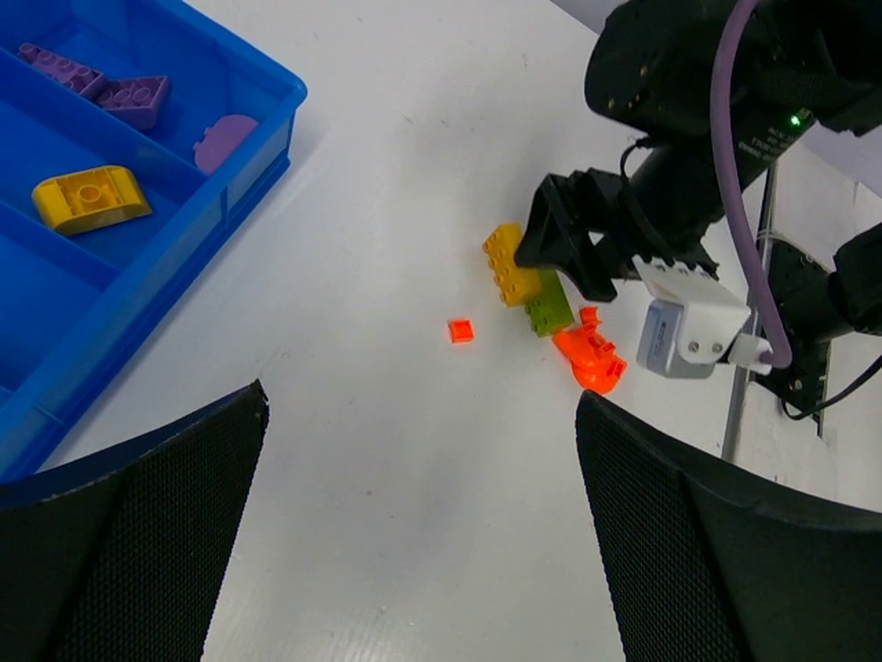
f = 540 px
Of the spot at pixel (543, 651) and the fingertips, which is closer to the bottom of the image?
the spot at pixel (543, 651)
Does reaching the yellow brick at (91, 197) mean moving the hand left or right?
left
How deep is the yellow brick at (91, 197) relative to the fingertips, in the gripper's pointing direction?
approximately 8.3 inches
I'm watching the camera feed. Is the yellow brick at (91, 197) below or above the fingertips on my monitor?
above
